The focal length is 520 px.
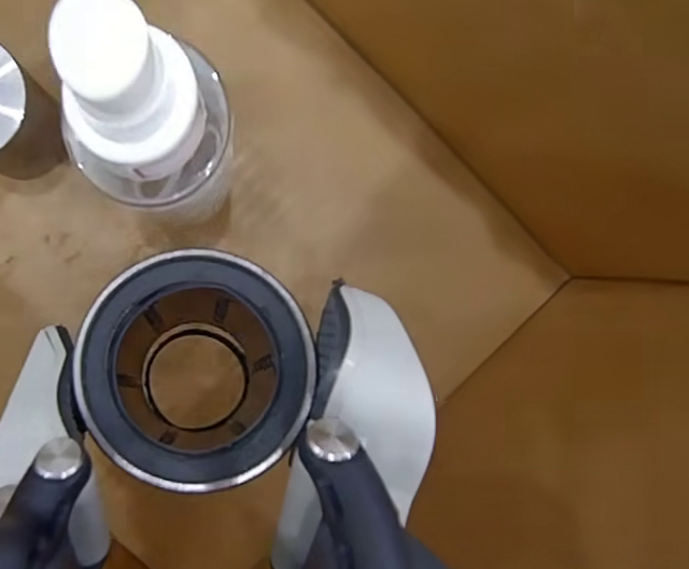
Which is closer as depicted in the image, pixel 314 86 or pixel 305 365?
pixel 305 365

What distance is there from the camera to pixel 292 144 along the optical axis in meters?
0.208

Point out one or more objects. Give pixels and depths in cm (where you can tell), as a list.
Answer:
- clear spray bottle (127,88)
- short metal cylinder (2,105): 14.2 cm

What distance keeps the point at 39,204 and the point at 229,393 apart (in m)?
0.111

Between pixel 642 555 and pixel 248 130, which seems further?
pixel 248 130

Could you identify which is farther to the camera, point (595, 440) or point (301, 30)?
point (301, 30)

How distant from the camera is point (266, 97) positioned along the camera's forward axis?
0.673 ft

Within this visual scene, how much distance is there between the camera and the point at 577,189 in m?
0.185

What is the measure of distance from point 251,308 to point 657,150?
0.364 ft

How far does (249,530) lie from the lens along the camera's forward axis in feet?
0.702

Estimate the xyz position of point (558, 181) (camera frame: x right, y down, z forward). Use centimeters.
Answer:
(6.8, -3.4, 18.9)

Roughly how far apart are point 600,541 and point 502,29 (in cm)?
13.1

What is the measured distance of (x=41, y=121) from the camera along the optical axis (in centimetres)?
16.3

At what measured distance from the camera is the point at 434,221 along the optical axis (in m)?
0.221

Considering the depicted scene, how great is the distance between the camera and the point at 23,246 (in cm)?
18.8

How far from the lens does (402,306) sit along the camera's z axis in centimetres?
22.2

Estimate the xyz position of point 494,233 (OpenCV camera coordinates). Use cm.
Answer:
(5.8, -2.1, 22.7)

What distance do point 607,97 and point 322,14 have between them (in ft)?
0.371
